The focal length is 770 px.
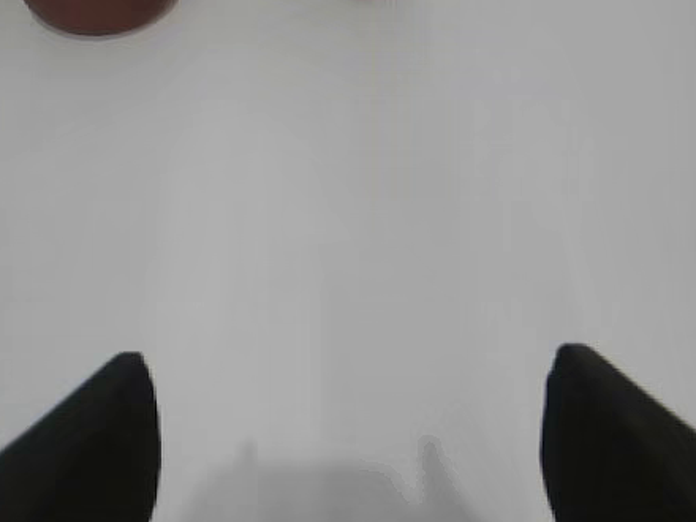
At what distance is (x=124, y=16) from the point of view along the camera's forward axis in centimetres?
40.4

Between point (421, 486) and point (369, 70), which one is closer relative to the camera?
point (421, 486)

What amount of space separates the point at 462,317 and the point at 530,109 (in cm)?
12.5

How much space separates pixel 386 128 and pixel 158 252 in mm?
122

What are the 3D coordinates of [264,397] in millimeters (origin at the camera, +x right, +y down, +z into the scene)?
(-31, 51, 289)

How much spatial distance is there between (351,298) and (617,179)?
13.4 centimetres

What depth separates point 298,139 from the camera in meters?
0.37

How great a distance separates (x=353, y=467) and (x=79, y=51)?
0.876 ft

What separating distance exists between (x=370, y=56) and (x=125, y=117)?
127 millimetres

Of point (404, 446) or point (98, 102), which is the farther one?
point (98, 102)

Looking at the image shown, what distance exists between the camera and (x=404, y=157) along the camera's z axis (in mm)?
357

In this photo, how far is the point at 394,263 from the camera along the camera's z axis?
12.68 inches

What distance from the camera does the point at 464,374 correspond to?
291 millimetres

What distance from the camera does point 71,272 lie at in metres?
0.32

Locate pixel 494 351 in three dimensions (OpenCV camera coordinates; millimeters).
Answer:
(56, 35, 296)

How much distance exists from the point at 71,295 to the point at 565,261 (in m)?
0.20

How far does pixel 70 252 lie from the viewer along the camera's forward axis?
32.9 cm

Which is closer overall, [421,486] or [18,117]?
[421,486]

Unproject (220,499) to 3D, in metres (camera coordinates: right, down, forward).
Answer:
(-0.043, 0.081, 0.268)

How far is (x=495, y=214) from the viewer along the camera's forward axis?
33.6 centimetres

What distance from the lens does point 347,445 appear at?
277mm
